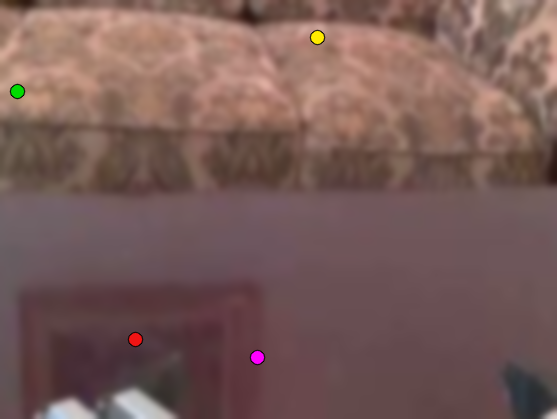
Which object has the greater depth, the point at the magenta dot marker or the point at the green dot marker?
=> point at the green dot marker
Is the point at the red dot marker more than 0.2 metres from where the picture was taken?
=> Yes.
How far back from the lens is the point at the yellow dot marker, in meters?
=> 1.598
